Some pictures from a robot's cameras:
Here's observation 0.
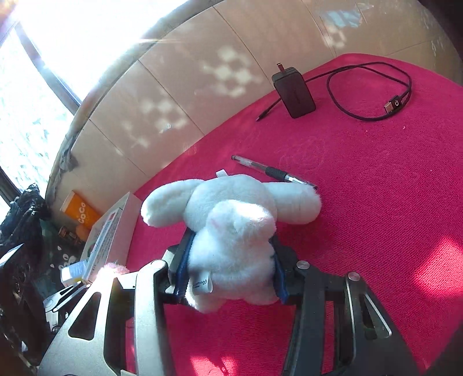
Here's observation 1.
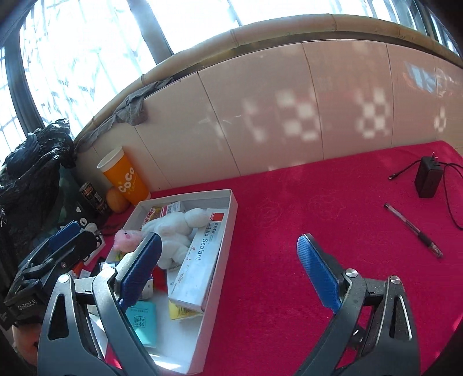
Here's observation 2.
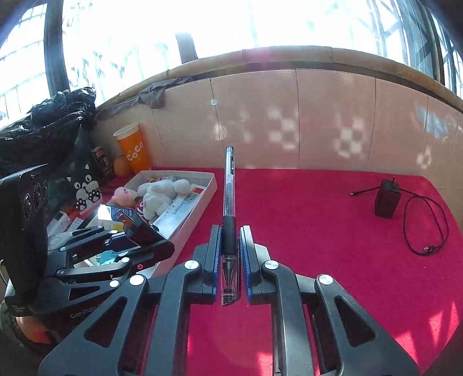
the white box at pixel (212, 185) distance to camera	39.7 centimeters
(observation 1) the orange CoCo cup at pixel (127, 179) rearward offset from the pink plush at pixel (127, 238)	11.4 centimeters
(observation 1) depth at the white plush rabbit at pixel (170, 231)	24.1 centimeters
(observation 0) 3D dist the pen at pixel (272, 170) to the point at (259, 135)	10.2 centimeters
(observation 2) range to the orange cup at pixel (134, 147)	47.9 centimeters
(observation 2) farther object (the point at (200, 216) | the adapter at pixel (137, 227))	the point at (200, 216)
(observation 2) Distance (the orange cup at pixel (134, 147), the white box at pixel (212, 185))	29.1 centimeters
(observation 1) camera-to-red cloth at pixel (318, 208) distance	27.0 centimeters
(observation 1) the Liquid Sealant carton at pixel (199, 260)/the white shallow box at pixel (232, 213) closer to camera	the Liquid Sealant carton
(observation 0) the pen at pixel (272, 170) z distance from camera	18.1 centimeters
